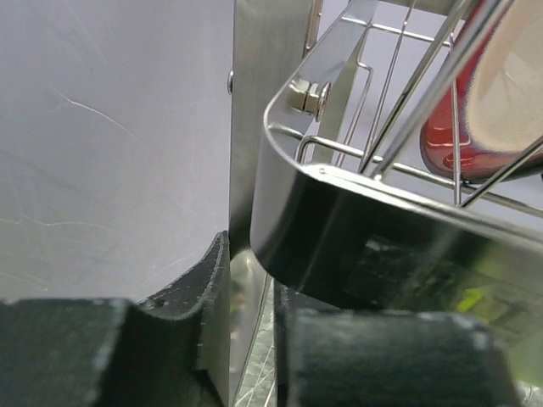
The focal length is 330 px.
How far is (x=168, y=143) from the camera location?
17.6 cm

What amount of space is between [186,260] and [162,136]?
10.4 cm

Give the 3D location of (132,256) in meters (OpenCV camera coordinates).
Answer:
(-0.076, 0.028, 0.182)

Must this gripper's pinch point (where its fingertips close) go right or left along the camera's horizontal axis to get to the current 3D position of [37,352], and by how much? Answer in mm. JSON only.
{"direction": "left", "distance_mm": 16}

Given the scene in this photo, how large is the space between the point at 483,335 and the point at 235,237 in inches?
3.95

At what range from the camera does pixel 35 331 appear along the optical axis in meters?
0.032

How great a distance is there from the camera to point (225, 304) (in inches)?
4.28

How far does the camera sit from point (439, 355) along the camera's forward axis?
3.1 centimetres

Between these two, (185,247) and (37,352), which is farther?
(185,247)

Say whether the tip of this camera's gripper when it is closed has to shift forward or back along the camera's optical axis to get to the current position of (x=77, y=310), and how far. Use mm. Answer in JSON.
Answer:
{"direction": "back", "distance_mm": 116}

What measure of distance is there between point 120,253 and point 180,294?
106 mm

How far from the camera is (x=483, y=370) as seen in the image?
0.030 m

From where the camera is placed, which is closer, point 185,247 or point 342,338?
point 342,338

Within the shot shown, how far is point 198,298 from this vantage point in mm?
80

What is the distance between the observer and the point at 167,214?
19.8 centimetres

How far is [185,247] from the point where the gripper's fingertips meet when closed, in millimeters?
99

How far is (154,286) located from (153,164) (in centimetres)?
8.6

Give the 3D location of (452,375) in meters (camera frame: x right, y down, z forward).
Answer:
(0.016, 0.015, 0.030)

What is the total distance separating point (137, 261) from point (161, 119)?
0.081m

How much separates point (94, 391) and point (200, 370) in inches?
1.54

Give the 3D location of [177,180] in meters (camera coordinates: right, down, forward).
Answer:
(-0.054, -0.015, 0.195)

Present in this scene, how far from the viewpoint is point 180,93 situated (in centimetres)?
17.0

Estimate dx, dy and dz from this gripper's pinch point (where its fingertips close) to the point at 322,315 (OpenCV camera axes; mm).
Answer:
(12, -5, -111)

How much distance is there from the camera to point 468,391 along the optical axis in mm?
29

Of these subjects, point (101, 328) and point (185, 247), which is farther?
point (185, 247)
